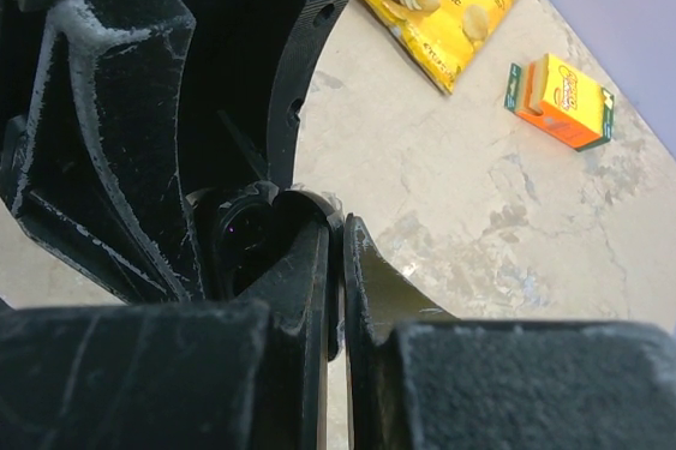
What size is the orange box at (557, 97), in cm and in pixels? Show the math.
Actual size ≈ 14.4 cm
Edges: (510, 70), (612, 129)
Apparent size = √((612 − 510)² + (129 − 70)²) = 118 px
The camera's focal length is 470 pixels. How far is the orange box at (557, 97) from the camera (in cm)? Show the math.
Depth = focal length × actual size ÷ apparent size = 470 × 14.4 ÷ 118 = 57.4 cm
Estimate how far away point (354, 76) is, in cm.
49.8
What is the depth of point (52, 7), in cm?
7.8
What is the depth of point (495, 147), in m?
0.558
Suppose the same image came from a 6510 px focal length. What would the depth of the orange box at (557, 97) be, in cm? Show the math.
Depth = focal length × actual size ÷ apparent size = 6510 × 14.4 ÷ 118 = 794.4 cm
